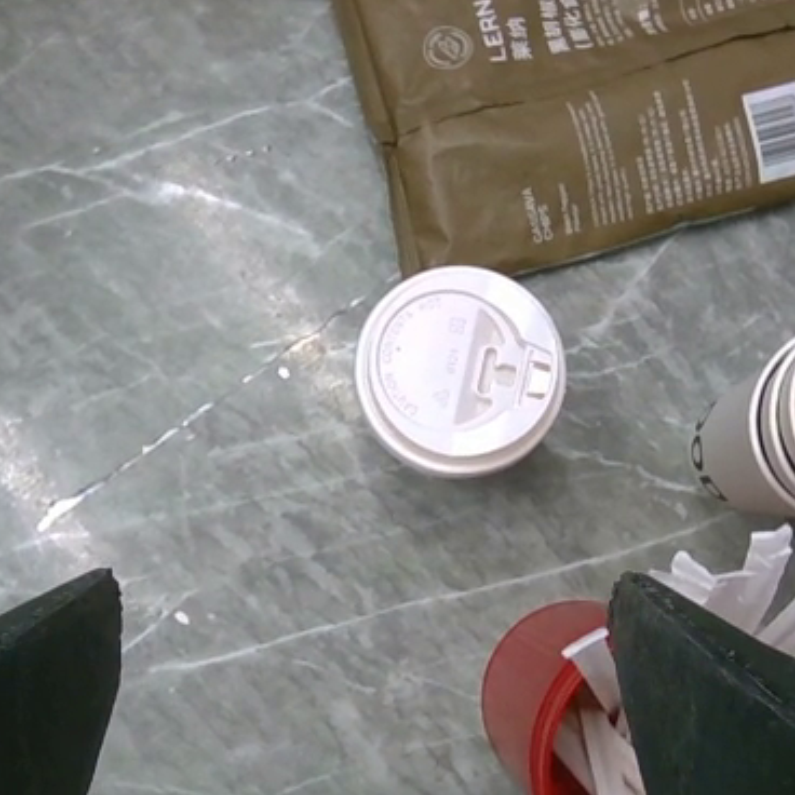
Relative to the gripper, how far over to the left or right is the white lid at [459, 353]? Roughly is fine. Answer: 30 mm right
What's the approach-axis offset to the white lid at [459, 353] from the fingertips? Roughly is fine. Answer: 186 mm
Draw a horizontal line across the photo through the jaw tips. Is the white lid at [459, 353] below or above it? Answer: above
